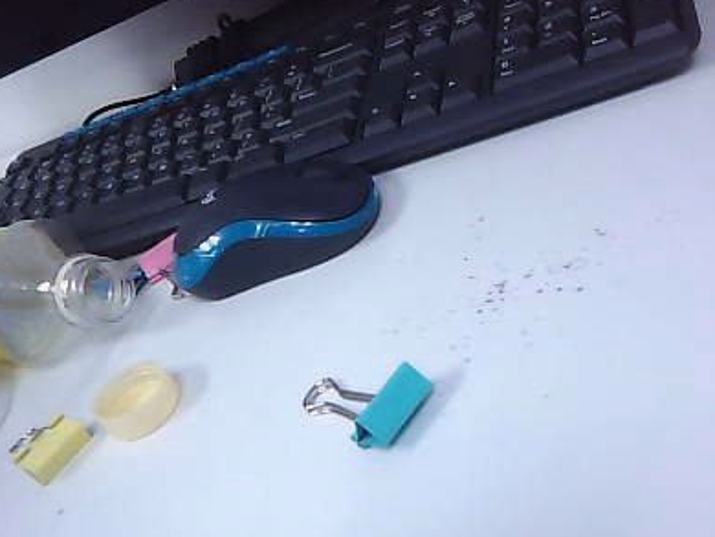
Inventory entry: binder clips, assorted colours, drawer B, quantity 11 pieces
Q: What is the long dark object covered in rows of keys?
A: It is a computer keyboard.
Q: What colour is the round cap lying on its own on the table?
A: Pale yellow
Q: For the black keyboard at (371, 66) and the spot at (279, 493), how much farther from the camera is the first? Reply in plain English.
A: Estimated 181 mm.
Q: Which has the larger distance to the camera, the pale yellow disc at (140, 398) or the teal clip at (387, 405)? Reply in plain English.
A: The pale yellow disc, by depth.
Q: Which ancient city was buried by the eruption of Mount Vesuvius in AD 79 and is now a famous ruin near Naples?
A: Pompeii
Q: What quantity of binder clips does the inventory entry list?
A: The entry lists 11 pieces.
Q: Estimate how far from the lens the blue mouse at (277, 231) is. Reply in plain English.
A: About 343 mm.
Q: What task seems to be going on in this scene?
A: Tidying up a desk
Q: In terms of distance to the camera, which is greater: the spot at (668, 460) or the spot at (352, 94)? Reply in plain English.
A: The spot at (352, 94) lies farther out.
